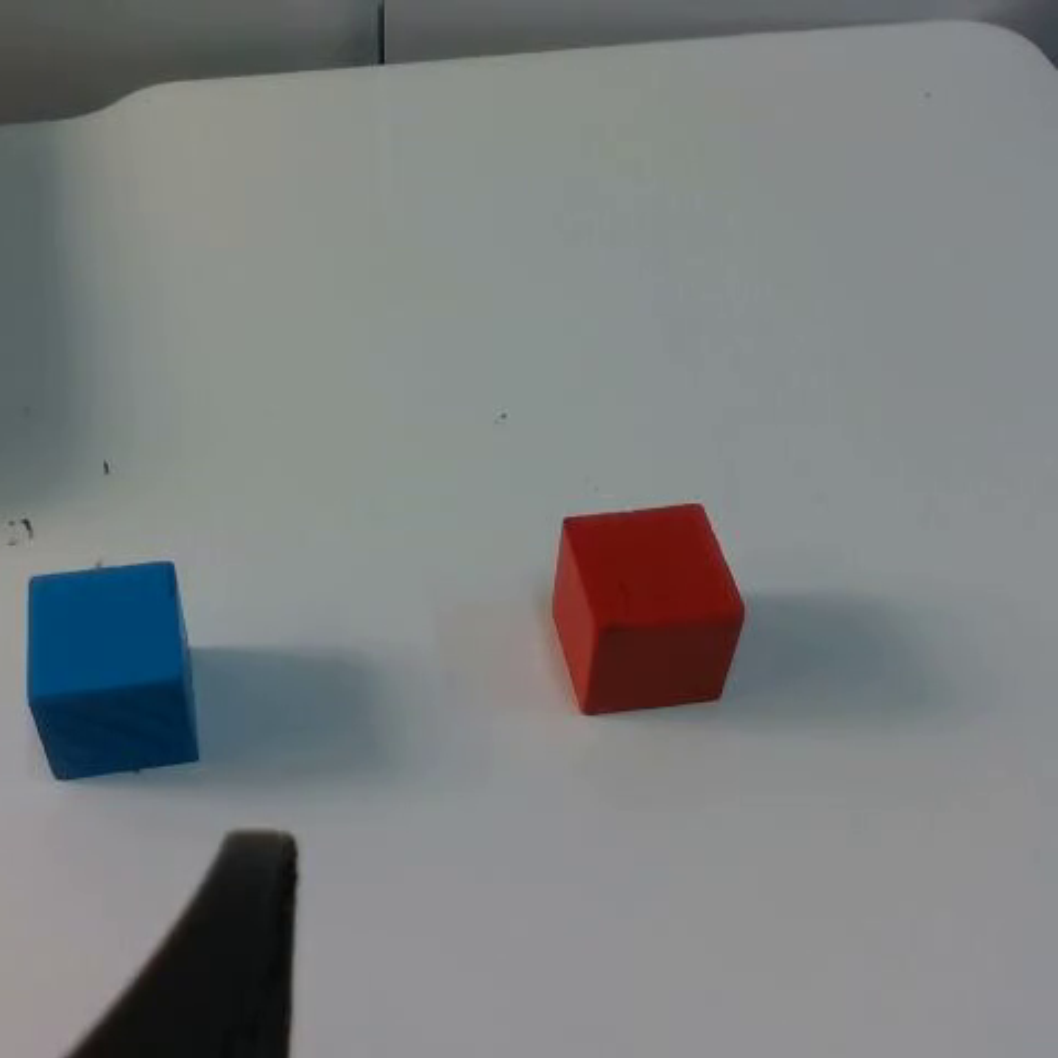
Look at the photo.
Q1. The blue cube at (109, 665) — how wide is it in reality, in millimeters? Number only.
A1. 50

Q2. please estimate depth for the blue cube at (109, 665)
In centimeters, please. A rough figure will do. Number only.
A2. 42

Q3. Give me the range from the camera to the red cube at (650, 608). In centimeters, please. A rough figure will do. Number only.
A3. 43

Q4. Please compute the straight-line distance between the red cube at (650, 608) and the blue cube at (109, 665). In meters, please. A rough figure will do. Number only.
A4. 0.17

